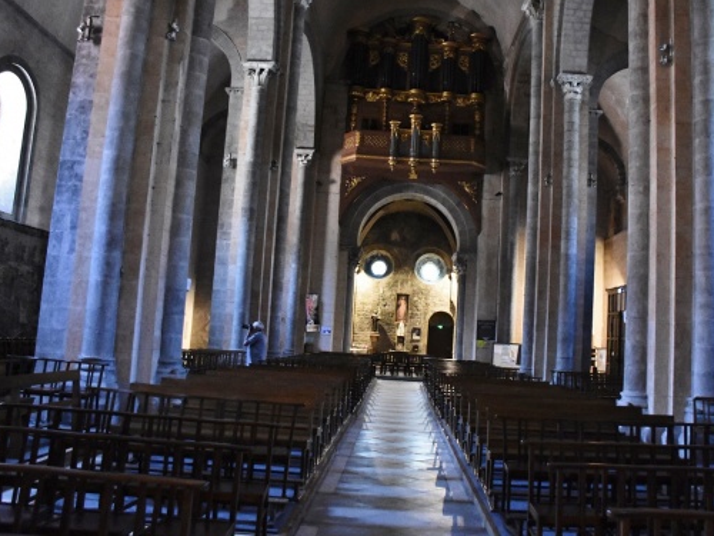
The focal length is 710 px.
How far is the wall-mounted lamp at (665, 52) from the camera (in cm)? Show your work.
Edges: (665, 42), (666, 66)
True span: about 33.2 cm
Span in the image = sqrt((666 - 665)^2 + (66 - 42)^2) = 24 px
Depth = focal length * true span / span in the image = 710 * 33.2 / 24 = 982.2 cm
